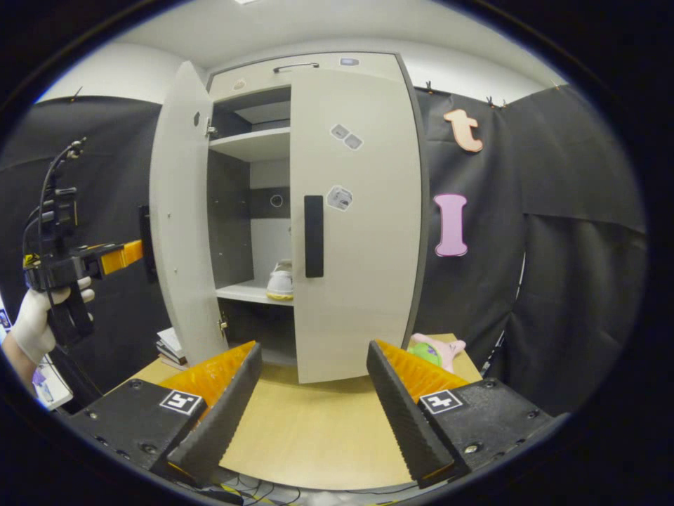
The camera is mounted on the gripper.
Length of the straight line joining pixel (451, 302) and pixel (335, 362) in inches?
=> 30.1
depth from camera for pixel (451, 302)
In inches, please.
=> 38.1
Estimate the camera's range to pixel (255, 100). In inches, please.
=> 17.8
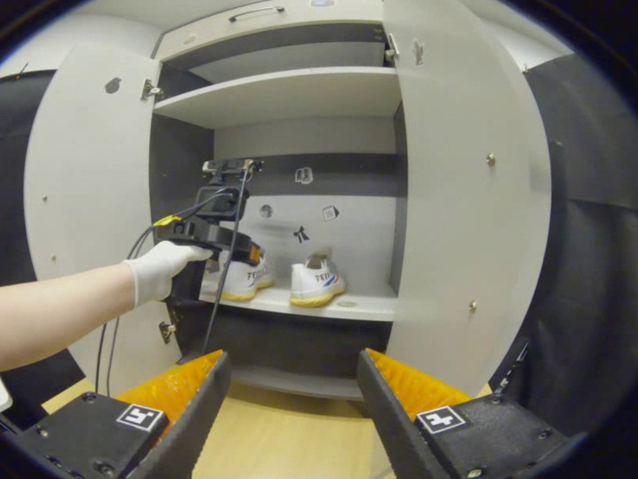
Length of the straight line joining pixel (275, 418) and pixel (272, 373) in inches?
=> 5.5
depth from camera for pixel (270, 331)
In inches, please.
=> 24.1
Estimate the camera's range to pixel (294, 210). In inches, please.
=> 25.5
